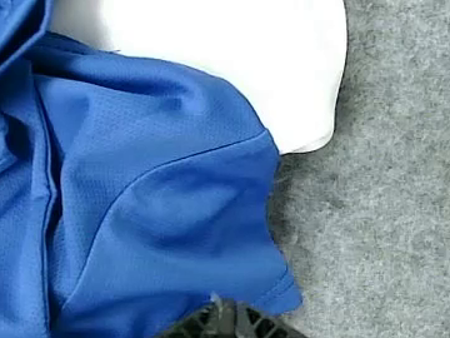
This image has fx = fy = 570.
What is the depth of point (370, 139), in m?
0.26
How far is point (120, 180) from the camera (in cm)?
19.0
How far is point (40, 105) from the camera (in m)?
0.19
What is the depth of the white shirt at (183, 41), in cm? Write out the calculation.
Real size ≈ 10.0 cm
Opposite edges: (81, 41), (345, 41)
Size in the image = 345 - 81 = 264 px
Depth = focal length × real size / size in the image = 570 × 10.0 / 264 = 21.6 cm
